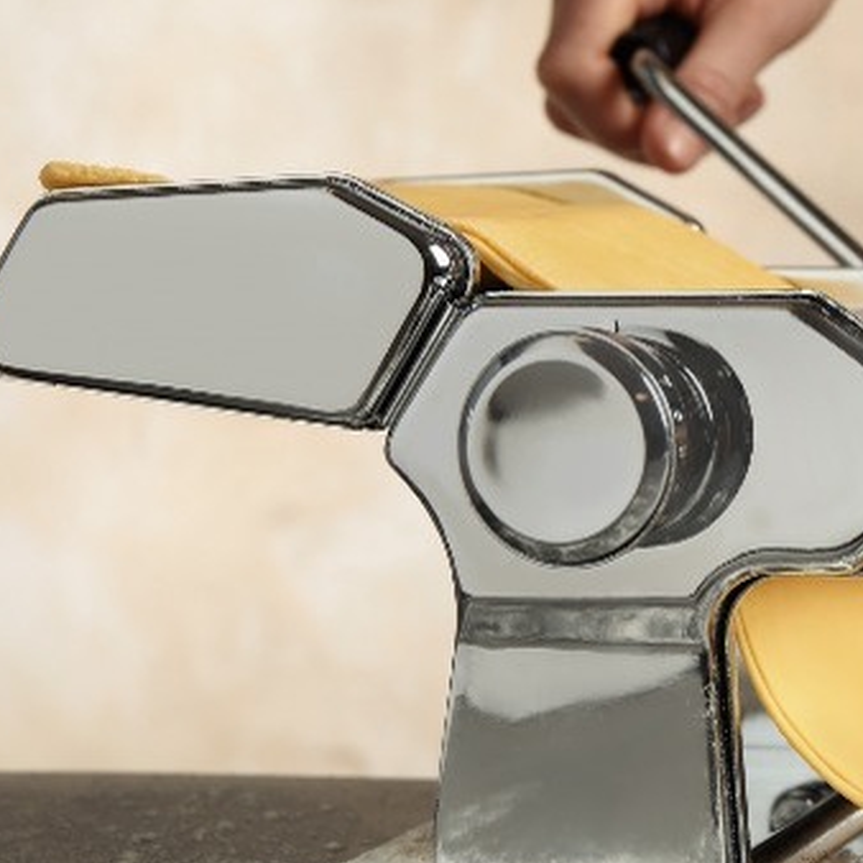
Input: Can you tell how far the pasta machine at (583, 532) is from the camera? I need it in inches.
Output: about 32.9 in
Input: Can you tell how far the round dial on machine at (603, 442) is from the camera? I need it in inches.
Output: about 32.5 in
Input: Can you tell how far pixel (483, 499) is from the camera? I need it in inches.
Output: about 33.1 in
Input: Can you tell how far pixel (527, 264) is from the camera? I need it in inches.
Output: about 33.7 in
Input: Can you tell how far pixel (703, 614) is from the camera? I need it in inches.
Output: about 33.5 in
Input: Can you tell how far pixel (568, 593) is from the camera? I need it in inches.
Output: about 33.7 in
